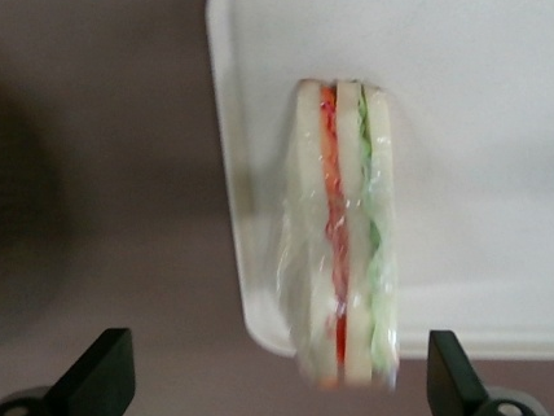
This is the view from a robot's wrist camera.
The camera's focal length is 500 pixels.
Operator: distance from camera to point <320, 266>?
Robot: About 240 mm
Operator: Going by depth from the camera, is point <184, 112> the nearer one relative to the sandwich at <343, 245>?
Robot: No
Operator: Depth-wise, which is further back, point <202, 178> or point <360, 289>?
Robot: Point <202, 178>
